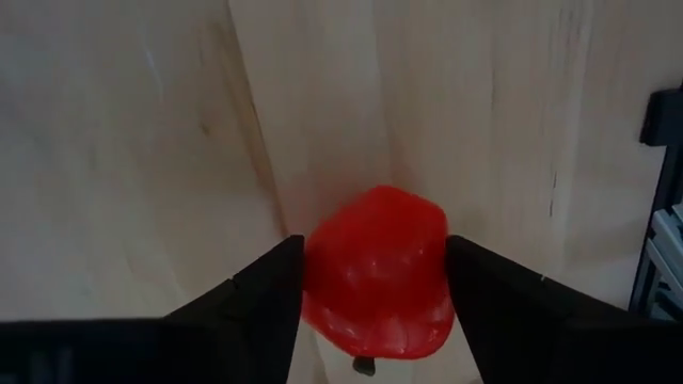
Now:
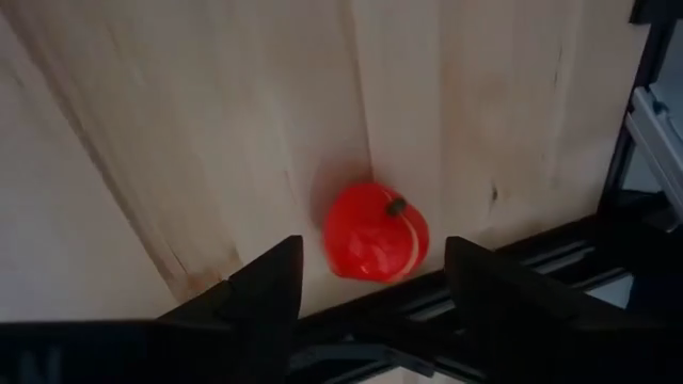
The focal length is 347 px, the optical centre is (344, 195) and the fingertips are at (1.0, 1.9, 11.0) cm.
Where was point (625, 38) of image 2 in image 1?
[637, 158]
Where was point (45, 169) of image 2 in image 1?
out of view
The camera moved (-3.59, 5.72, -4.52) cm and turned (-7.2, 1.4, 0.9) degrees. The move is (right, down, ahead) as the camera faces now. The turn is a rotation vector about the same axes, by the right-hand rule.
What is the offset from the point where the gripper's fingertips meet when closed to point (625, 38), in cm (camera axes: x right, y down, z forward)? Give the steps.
In image 1: (637, 158)
Lens distortion: small
With the camera's turn undone = (637, 158) rotated by (7.2, -1.4, -0.9) degrees = (628, 110)
Disparity in y = 110 - 38 = 72 px
Pixels from centre = 110 - 195 = -85 px
Depth = (focal length * move down - pixels from centre * move ahead) / disparity = (347 * 5.72 - (-85) * (-4.52)) / 72 = (1984.84 - 384.2) / 72 = 1600.64 / 72 = 22.2 cm
Right of the camera ≈ 18.3 cm
Down from the camera ≈ -10.2 cm
From the fingertips = (right, down, depth) - fingertips = (18.3, -10.2, 22.2) - (1.0, 1.9, 11.0) = (17.3, -12.1, 11.2) cm
If I closed now, would that point be between the fingertips? no
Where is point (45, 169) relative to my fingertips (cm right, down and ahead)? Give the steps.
In image 1: out of view, so can't triangulate
Depth by eye ≈ 15.7 cm
Right of the camera ≈ -13.7 cm
Down from the camera ≈ -1.2 cm
From the fingertips = (right, down, depth) - fingertips = (-13.7, -1.2, 15.7) - (1.0, 1.9, 11.0) = (-14.7, -3.1, 4.7) cm
If I closed now, would that point be between the fingertips? no
